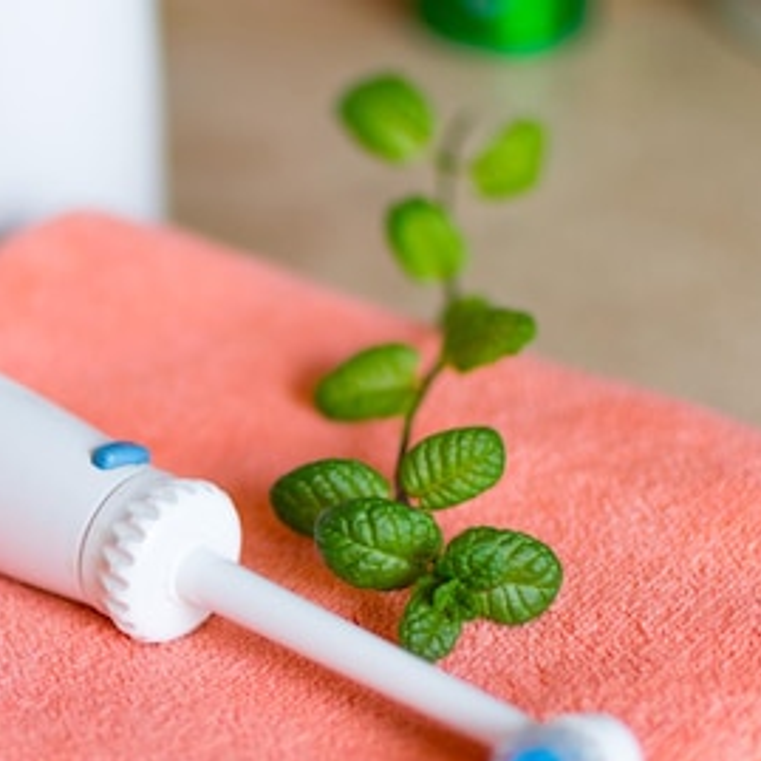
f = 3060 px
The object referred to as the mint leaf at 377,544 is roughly 0.02 m long.
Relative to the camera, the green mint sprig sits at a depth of 0.59 m.
